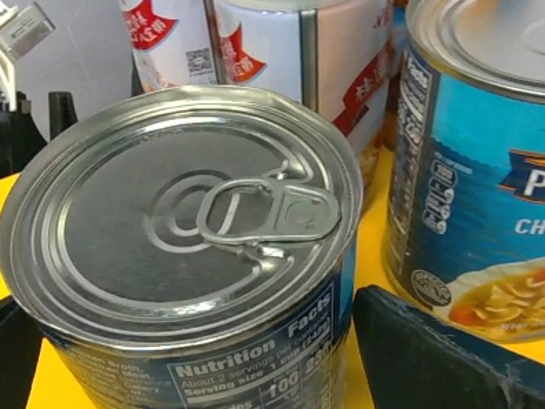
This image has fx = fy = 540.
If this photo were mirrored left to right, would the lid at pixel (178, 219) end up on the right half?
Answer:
Yes
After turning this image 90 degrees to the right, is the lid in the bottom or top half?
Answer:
Top
